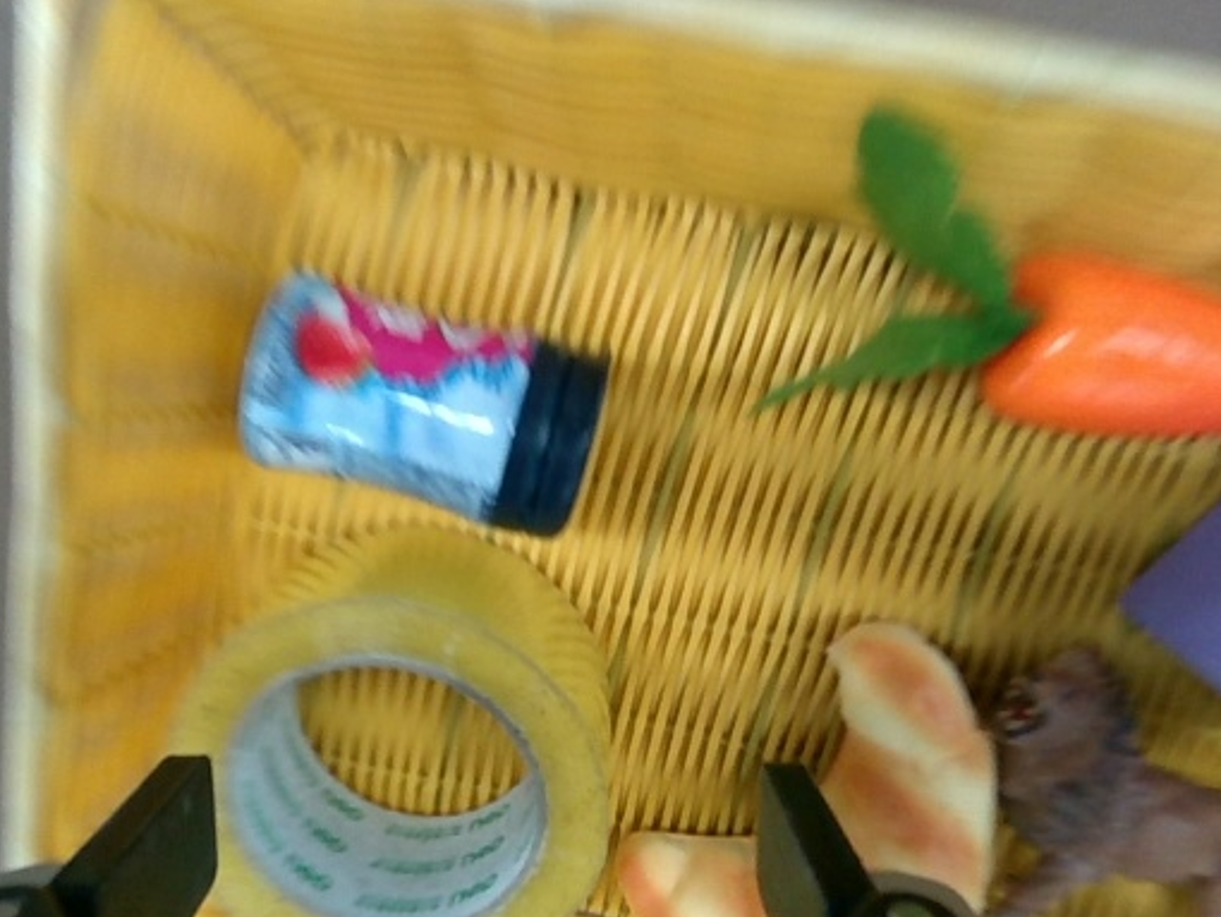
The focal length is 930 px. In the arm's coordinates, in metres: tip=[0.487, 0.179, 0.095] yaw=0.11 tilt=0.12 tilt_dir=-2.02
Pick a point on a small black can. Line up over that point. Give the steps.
Small black can: pixel (417, 401)
Where the gripper would land: (524, 645)
Gap right in the image ≈ -0.023 m
Gap up in the image ≈ 0.059 m
Image right, in the arm's axes = (cos(yaw), sin(yaw)) = (cos(0.11), sin(0.11)) = (0.994, 0.110)
Image up, in the arm's axes = (-sin(yaw), cos(yaw)) = (-0.110, 0.994)
Move = gap right * image right + gap up * image up = -0.023 * (0.994, 0.110) + 0.059 * (-0.110, 0.994) = (-0.029, 0.056) m
Target = tip + move = (0.487, 0.179) + (-0.029, 0.056) = (0.458, 0.235) m
Distance to move = sqrt((-0.029)^2 + 0.056^2) = 0.063 m
Lined up already (within 0.02 m)? 0.063 >= 0.02, so no
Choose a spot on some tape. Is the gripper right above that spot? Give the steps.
Tape: pixel (559, 709)
Where the gripper would land: (524, 645)
Gap right in the image ≈ 0.009 m
Gap up in the image ≈ -0.014 m
Image right, in the arm's axes = (cos(yaw), sin(yaw)) = (cos(0.11), sin(0.11)) = (0.994, 0.110)
Image up, in the arm's axes = (-sin(yaw), cos(yaw)) = (-0.110, 0.994)
Move = gap right * image right + gap up * image up = 0.009 * (0.994, 0.110) + (-0.014) * (-0.110, 0.994) = (0.010, -0.013) m
Target = tip + move = (0.487, 0.179) + (0.010, -0.013) = (0.497, 0.166) m
Distance to move = sqrt(0.010^2 + (-0.013)^2) = 0.016 m
Lined up (within 0.02 m)? 0.016 < 0.02, so yes
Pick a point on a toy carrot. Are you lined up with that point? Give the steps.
Toy carrot: pixel (1150, 348)
Where the gripper would land: (524, 645)
Gap right in the image ≈ 0.142 m
Gap up in the image ≈ 0.070 m
Image right, in the arm's axes = (cos(yaw), sin(yaw)) = (cos(0.11), sin(0.11)) = (0.994, 0.110)
Image up, in the arm's axes = (-sin(yaw), cos(yaw)) = (-0.110, 0.994)
Move = gap right * image right + gap up * image up = 0.142 * (0.994, 0.110) + 0.070 * (-0.110, 0.994) = (0.133, 0.085) m
Target = tip + move = (0.487, 0.179) + (0.133, 0.085) = (0.620, 0.264) m
Distance to move = sqrt(0.133^2 + 0.085^2) = 0.158 m
Lined up (within 0.02 m)? 0.158 >= 0.02, so no
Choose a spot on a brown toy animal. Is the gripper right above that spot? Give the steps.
Brown toy animal: pixel (1126, 808)
Where the gripper would land: (524, 645)
Gap right in the image ≈ 0.153 m
Gap up in the image ≈ -0.050 m
Image right, in the arm's axes = (cos(yaw), sin(yaw)) = (cos(0.11), sin(0.11)) = (0.994, 0.110)
Image up, in the arm's axes = (-sin(yaw), cos(yaw)) = (-0.110, 0.994)
Move = gap right * image right + gap up * image up = 0.153 * (0.994, 0.110) + (-0.050) * (-0.110, 0.994) = (0.158, -0.033) m
Target = tip + move = (0.487, 0.179) + (0.158, -0.033) = (0.645, 0.146) m
Distance to move = sqrt(0.158^2 + (-0.033)^2) = 0.161 m
Lined up (within 0.02 m)? 0.161 >= 0.02, so no
